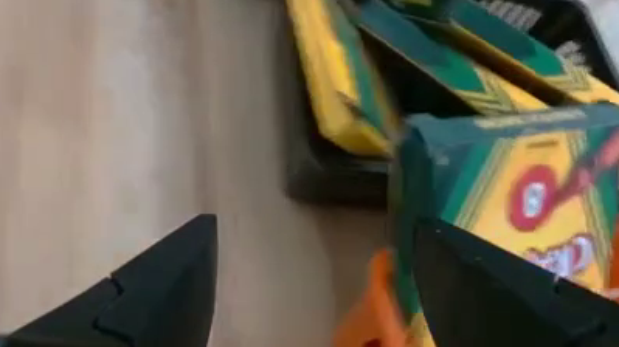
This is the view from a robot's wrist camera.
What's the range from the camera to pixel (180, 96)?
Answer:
about 8 in
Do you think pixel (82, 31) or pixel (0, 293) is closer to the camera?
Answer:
pixel (0, 293)
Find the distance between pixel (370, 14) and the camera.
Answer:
about 7 in
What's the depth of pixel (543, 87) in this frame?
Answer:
about 7 in
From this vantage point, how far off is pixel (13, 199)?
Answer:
about 6 in
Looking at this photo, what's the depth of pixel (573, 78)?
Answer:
about 7 in
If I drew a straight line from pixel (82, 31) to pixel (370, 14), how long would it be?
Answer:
about 4 in
